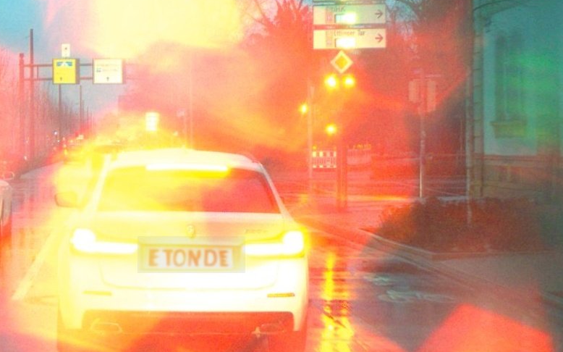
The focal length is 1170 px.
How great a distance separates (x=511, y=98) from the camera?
29.1 meters

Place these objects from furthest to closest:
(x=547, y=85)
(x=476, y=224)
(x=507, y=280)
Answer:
(x=547, y=85) → (x=476, y=224) → (x=507, y=280)

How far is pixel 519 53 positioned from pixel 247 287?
22571mm

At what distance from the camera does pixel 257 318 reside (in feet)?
25.0

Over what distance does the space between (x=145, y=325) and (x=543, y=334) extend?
424cm

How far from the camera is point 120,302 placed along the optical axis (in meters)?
7.45

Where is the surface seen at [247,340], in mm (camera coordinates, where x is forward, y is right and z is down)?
(7556, -223, 1004)

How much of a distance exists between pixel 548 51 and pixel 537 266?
41.0ft

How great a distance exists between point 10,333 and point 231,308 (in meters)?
1.42

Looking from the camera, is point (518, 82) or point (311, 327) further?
point (518, 82)

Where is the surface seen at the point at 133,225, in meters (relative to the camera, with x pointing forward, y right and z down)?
(7.56, -0.96, 0.31)

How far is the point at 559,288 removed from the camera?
12.2 meters

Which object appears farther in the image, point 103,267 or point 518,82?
point 518,82

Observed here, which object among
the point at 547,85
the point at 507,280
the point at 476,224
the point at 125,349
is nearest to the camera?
the point at 125,349

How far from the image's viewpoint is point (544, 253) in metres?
16.1

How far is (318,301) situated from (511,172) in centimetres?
2214

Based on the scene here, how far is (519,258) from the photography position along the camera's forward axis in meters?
16.0

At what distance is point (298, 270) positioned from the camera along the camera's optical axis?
771cm

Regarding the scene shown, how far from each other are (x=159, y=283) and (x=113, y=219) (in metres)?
0.50

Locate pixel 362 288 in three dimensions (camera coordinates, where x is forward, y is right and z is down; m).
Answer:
(7.74, 0.52, 0.70)

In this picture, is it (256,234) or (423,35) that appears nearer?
(256,234)

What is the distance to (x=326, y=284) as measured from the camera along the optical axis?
25.3 ft

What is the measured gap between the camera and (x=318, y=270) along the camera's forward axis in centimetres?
778
